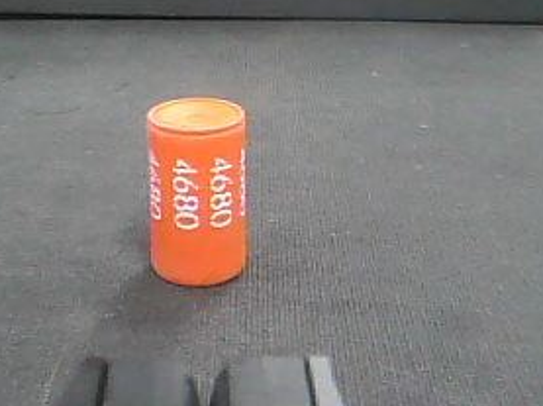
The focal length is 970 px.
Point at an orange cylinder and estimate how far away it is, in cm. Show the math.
Location: (197, 193)
Edges: (196, 97), (199, 285)
Apparent size = √((199 − 196)² + (285 − 97)²) = 188 px
Actual size ≈ 8.9 cm
Distance from the camera = focal length × actual size ÷ apparent size = 970 × 8.9 ÷ 188 = 45.9 cm
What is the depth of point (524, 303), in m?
0.446
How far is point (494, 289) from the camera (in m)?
0.458
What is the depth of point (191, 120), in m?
0.443
